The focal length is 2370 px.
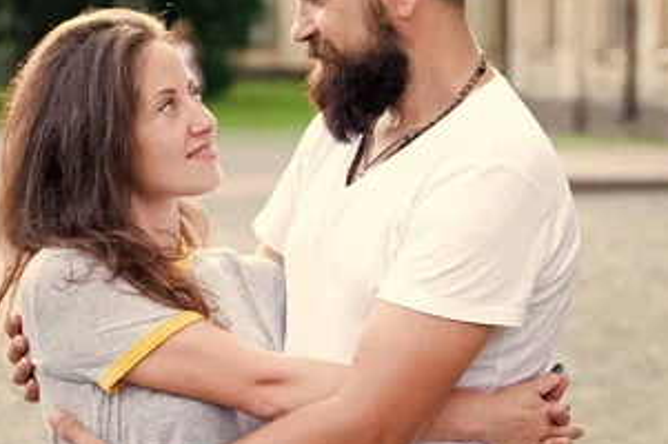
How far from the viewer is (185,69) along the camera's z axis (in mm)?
3280

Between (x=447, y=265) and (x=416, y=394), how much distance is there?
0.17 m

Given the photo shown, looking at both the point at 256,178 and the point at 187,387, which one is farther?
the point at 256,178

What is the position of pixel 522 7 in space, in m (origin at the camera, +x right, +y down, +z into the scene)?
(3.08, -3.49, 38.48)

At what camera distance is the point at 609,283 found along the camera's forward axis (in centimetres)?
1357

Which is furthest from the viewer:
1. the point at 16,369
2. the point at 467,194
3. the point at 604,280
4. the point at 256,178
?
the point at 256,178

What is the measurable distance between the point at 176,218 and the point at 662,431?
5270 millimetres

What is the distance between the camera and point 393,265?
2.94 m

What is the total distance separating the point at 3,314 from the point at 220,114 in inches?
1708

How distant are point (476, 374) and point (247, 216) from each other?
1567cm

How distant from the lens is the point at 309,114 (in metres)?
44.7

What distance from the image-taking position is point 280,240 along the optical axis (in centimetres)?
351

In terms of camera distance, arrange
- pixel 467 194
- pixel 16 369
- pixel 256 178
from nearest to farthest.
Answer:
1. pixel 467 194
2. pixel 16 369
3. pixel 256 178

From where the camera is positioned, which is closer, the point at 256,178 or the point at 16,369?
the point at 16,369

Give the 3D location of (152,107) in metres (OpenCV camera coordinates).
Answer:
(-0.25, -0.16, 3.22)

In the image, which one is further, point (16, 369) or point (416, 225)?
point (16, 369)

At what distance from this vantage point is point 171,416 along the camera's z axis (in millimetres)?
3081

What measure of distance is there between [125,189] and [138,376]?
11.3 inches

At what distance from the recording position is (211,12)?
5478 centimetres

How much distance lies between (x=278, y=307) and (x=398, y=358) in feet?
1.71

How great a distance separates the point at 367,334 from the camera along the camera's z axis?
9.62ft

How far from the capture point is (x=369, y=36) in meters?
3.06

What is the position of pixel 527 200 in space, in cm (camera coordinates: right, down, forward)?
(24, -3, 295)
